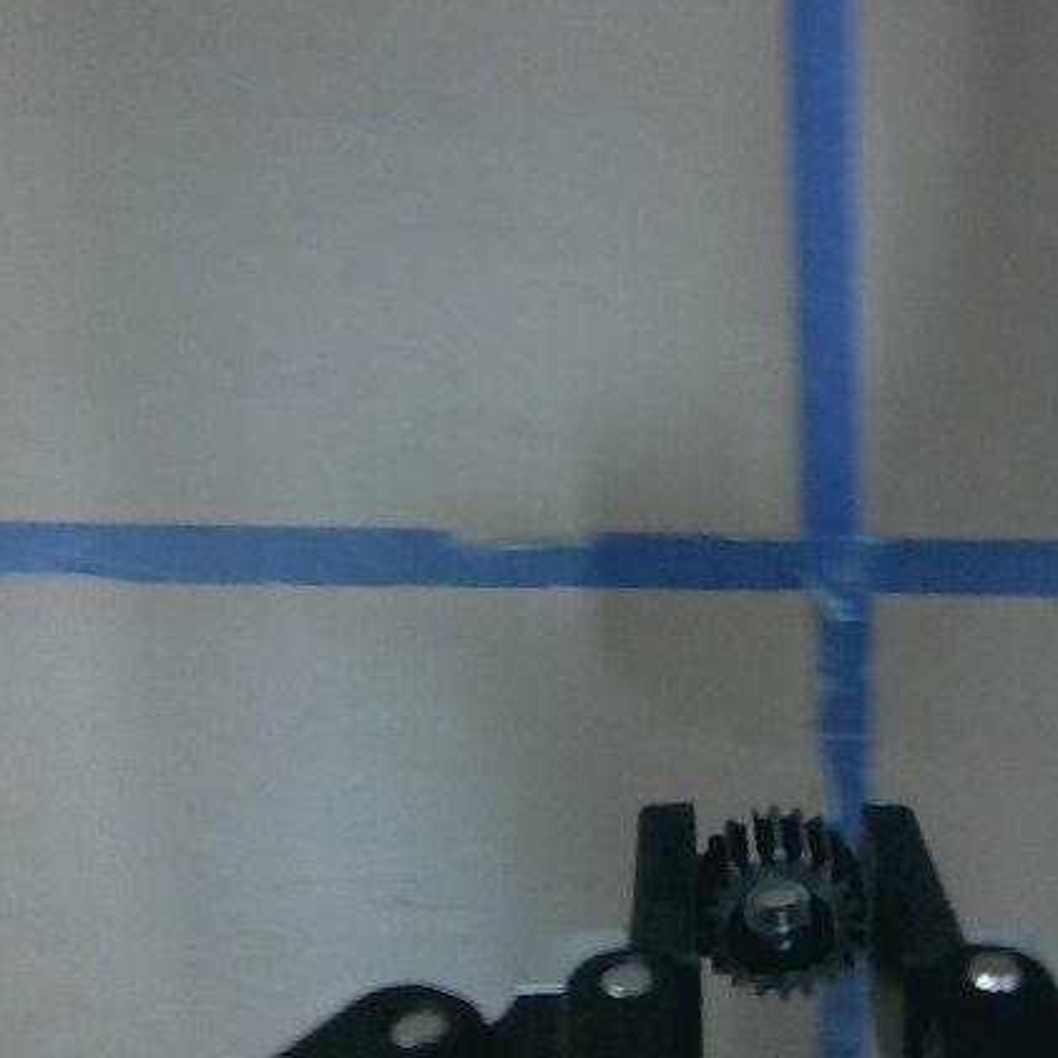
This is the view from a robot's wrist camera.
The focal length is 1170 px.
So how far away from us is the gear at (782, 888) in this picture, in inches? 5.4
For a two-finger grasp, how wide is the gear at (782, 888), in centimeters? 1.8
